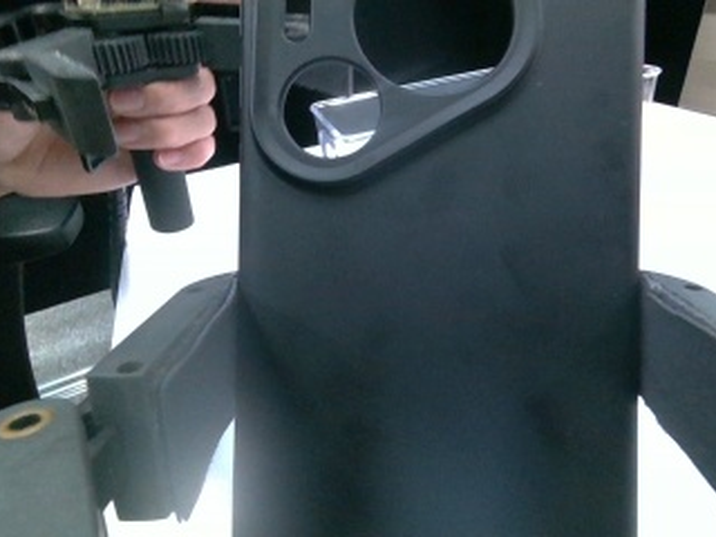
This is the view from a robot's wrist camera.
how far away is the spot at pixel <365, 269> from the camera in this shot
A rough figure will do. Approx. 3in.
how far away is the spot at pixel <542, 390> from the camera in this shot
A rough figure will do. Approx. 3in.
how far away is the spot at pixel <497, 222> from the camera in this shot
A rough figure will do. Approx. 3in.
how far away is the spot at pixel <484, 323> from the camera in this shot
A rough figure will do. Approx. 3in.
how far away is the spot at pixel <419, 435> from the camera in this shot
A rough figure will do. Approx. 3in.
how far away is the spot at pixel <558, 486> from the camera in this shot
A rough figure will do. Approx. 3in.
